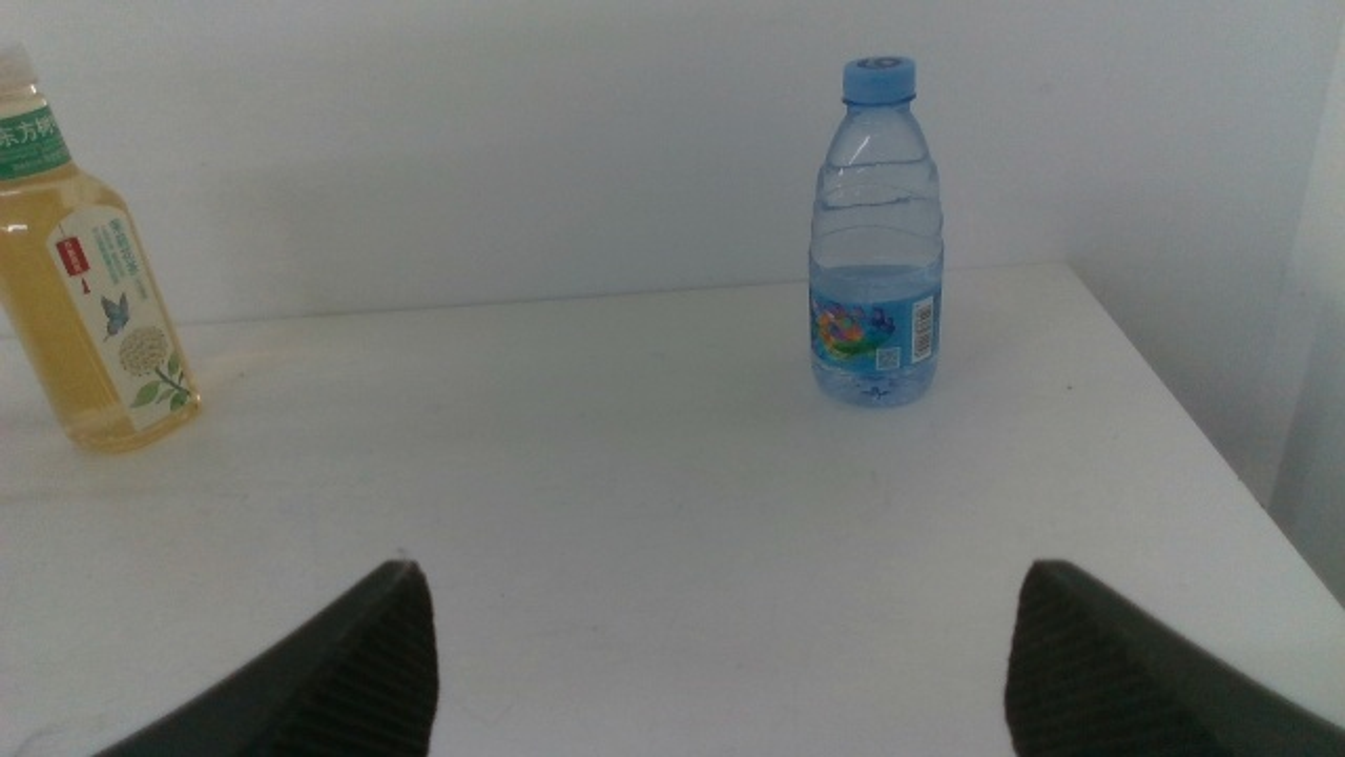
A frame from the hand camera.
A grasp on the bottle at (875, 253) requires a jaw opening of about 6 cm.
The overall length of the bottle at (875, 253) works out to 17 cm.
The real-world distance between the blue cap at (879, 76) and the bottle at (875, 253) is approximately 8 cm.
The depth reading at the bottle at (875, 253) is 45 cm.
